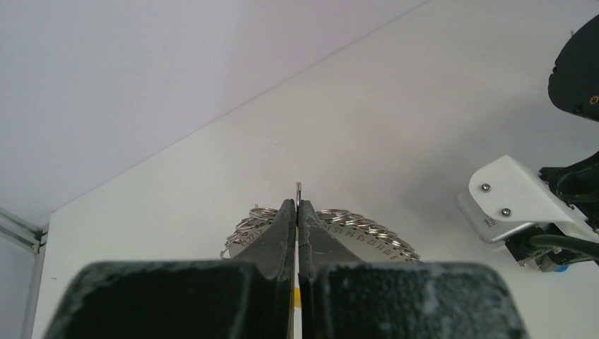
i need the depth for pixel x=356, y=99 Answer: Approx. 57.3 cm.
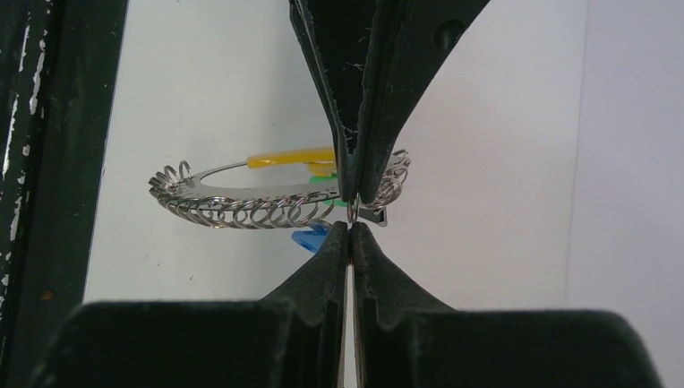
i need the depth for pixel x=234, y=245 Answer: Approx. 32.5 cm.
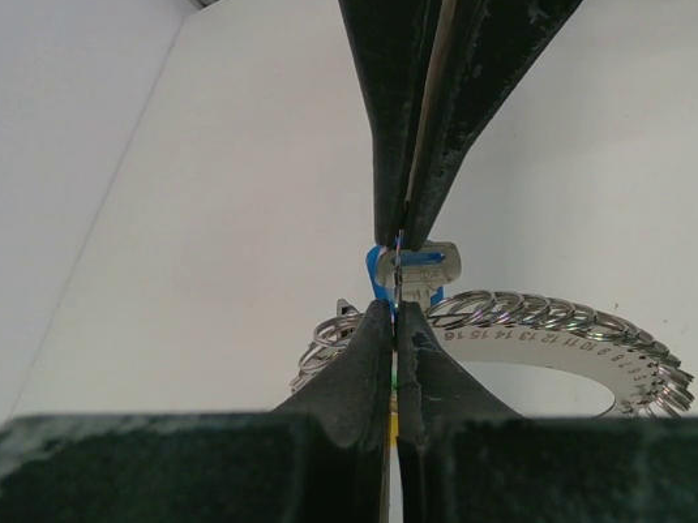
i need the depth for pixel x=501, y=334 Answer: Approx. 16.0 cm.
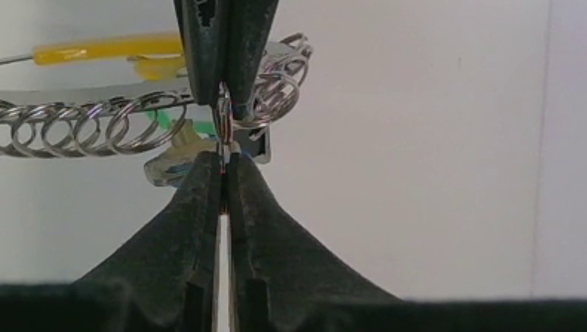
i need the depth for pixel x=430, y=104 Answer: Approx. 57.2 cm.
